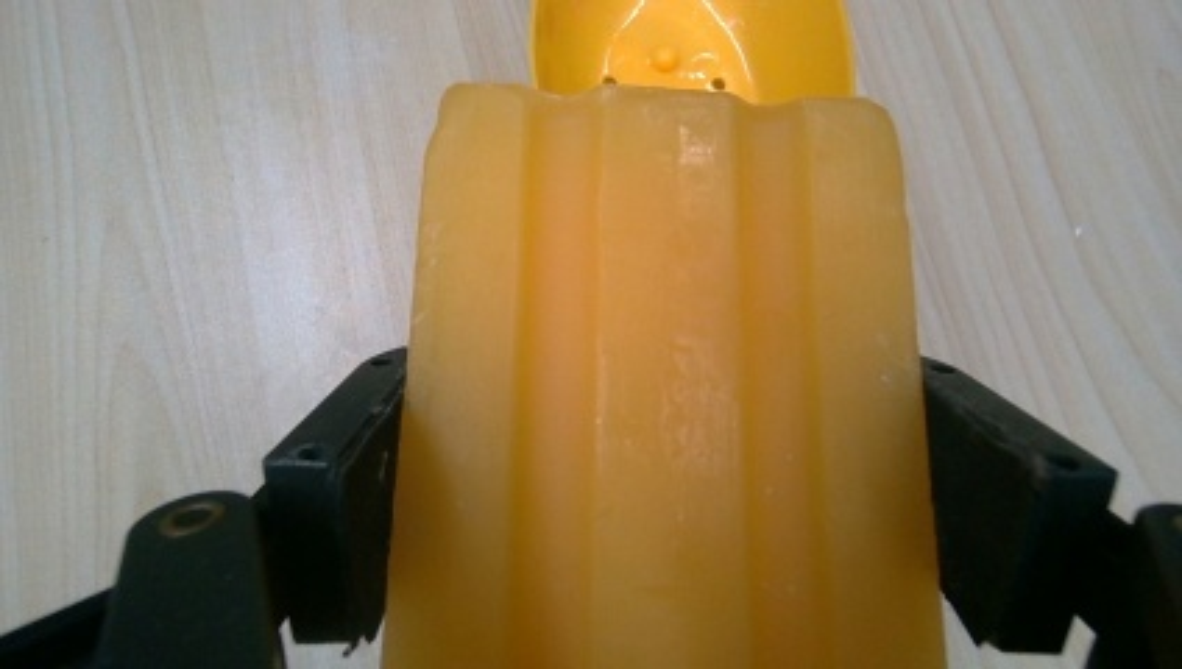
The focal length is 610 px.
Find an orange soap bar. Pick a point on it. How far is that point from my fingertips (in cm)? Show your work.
Where the fingertips would meet: at (637, 369), depth ≈ 11.2 cm
Orange soap bar: at (662, 511), depth ≈ 7.1 cm
Forward = object depth − fingertip depth = 7.1 − 11.2 = -4.1 cm
Right of the fingertips ≈ 0.0 cm
Down from the fingertips ≈ 1.4 cm
Total distance = √(forward² + right² + down²) = √((-4.1)² + 0.0² + 1.4²) = 4.3 cm
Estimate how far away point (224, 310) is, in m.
0.18
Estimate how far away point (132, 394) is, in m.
0.18
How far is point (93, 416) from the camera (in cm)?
17.7
